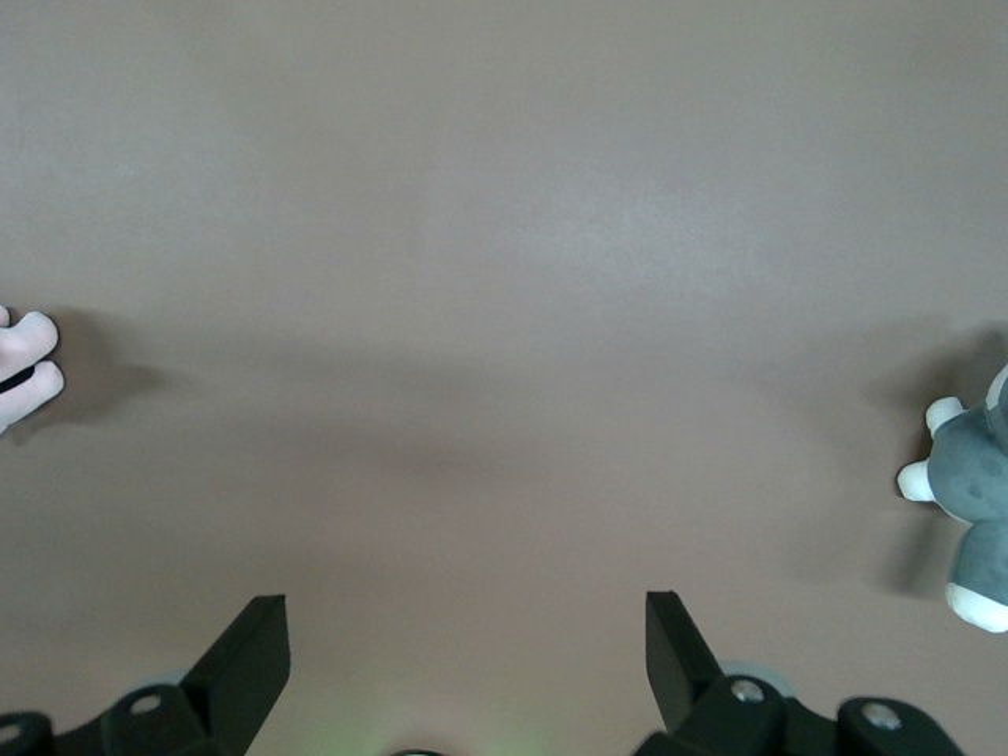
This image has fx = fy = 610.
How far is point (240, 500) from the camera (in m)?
0.65
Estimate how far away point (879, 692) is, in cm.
66.7
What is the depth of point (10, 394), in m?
0.59
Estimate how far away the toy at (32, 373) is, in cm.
61.6
